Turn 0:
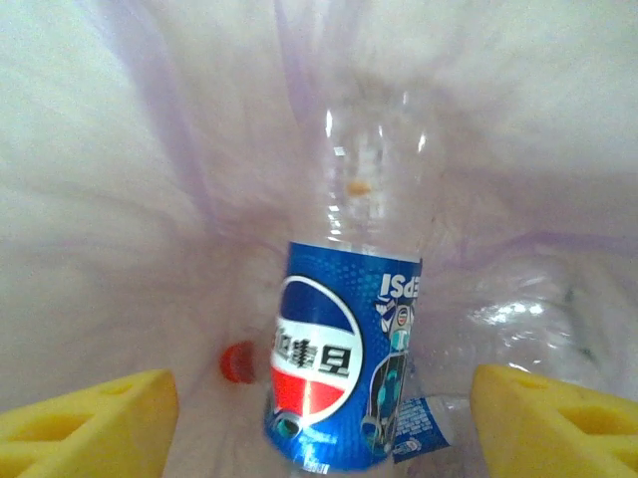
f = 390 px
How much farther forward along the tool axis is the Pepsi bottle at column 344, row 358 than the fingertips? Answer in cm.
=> 3.4
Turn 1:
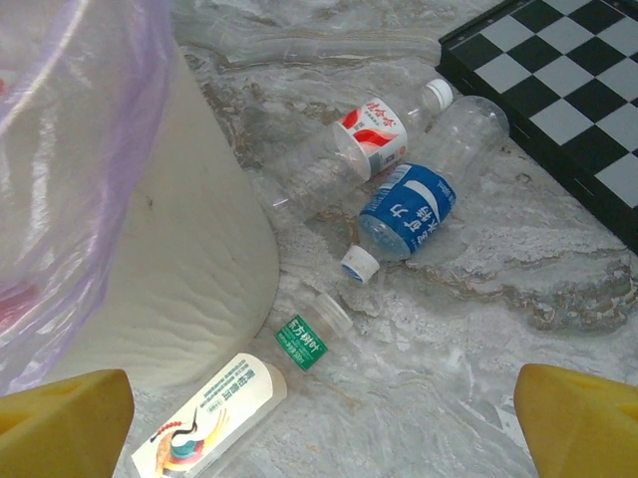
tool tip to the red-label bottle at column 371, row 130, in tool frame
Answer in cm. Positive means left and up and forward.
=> [-4.9, 0.8, 31.1]
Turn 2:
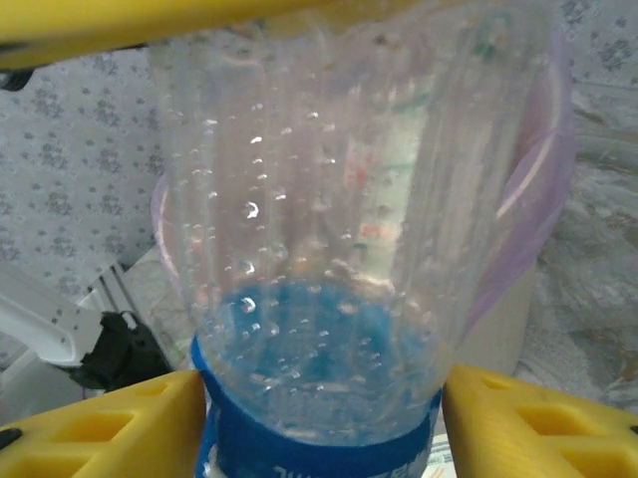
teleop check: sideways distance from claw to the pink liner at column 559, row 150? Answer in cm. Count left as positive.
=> -10.7
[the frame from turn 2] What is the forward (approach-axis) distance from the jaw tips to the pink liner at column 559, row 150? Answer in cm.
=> 10.5
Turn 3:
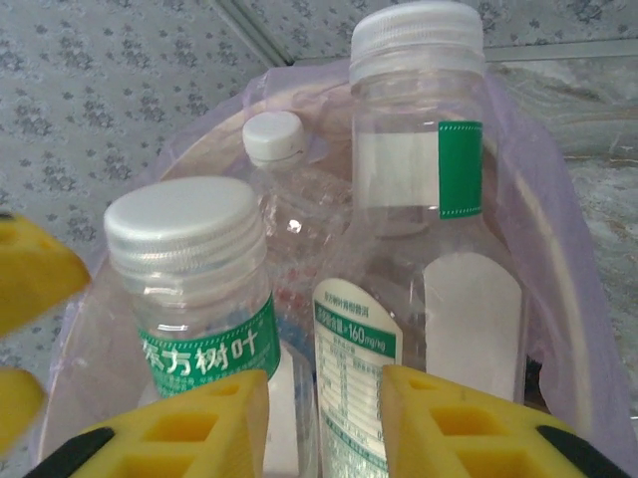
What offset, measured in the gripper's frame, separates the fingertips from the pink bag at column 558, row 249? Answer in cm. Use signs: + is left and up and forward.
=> [-6.1, 2.6, 2.1]
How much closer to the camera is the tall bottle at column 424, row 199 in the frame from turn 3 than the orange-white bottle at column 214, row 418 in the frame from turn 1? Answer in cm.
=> 18.3
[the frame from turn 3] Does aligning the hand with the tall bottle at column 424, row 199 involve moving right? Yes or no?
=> Yes
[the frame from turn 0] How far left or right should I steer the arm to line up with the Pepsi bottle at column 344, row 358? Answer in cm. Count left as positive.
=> -0.7
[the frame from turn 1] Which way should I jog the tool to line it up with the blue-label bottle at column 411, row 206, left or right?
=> right
